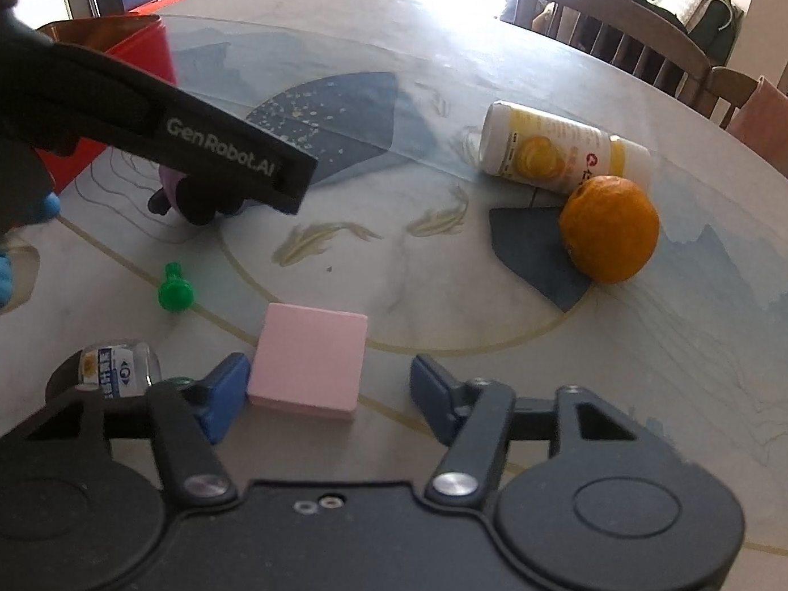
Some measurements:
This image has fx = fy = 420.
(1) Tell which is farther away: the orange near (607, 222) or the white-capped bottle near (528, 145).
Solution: The white-capped bottle.
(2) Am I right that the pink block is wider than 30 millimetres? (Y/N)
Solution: Y.
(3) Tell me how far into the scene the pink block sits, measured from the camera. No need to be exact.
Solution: 156 millimetres.
